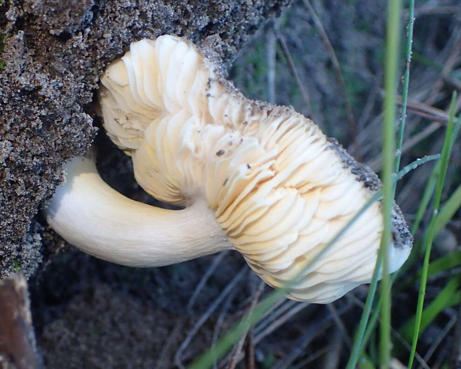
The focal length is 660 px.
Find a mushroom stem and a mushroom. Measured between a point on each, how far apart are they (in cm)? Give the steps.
Mushroom stem: at (128, 223), depth ~ 13.7 cm
Mushroom: at (222, 180), depth ~ 12.2 cm
Gap in the image plane ~ 2.2 cm
Depth gap = 13.7 - 12.2 = 1.5 cm
Total distance = sqrt(gap in the image plane**2 + depth gap**2) = sqrt(2.2**2 + 1.5**2) = 2.7 cm
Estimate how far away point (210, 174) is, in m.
0.12
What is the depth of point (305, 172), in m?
0.12
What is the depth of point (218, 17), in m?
0.14
